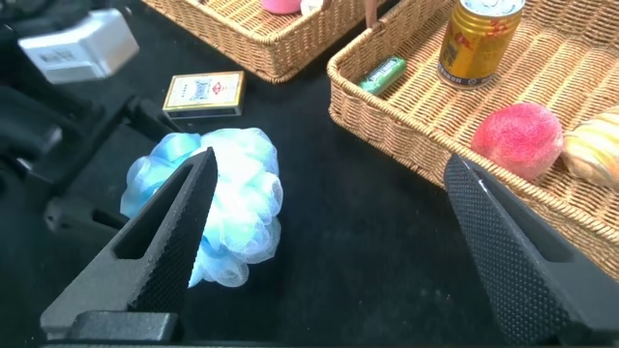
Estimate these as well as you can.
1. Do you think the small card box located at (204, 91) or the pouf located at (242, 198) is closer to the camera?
The pouf is closer.
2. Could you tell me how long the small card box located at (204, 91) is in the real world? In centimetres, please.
10.0 cm, roughly.
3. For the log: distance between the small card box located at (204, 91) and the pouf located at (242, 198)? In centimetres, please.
Best guess: 21.8 cm.
